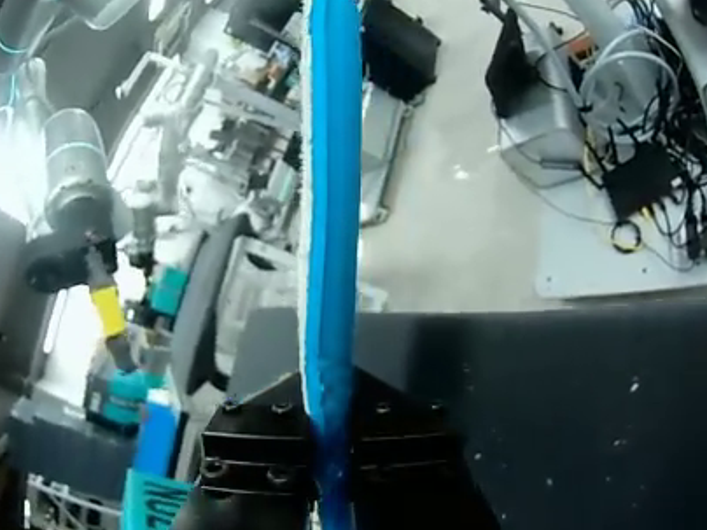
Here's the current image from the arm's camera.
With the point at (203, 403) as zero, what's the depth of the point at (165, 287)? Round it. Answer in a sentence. Relative to the point at (203, 403), the point at (165, 287) is further back by 114 centimetres.
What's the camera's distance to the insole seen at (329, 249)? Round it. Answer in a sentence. The image puts the insole seen at (329, 249) at a depth of 7 centimetres.
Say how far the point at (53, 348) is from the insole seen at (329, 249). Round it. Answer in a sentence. From the point at (53, 348) to the insole seen at (329, 249) it is 575 centimetres.
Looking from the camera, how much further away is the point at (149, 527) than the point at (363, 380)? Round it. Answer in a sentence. The point at (149, 527) is more remote from the camera than the point at (363, 380) by 27 centimetres.
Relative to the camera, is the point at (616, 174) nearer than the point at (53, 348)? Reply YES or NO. YES
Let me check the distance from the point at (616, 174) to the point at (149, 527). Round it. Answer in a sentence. In the real scene, the point at (616, 174) and the point at (149, 527) are separated by 117 centimetres, point to point.
